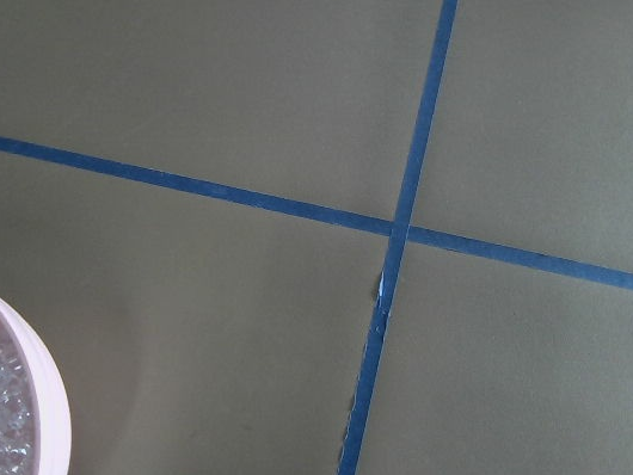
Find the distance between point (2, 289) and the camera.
0.353 m.
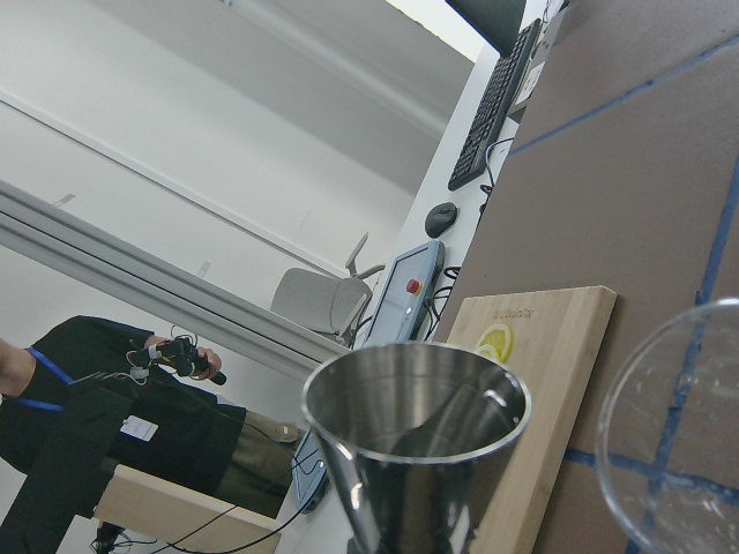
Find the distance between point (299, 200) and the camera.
2.681 m.
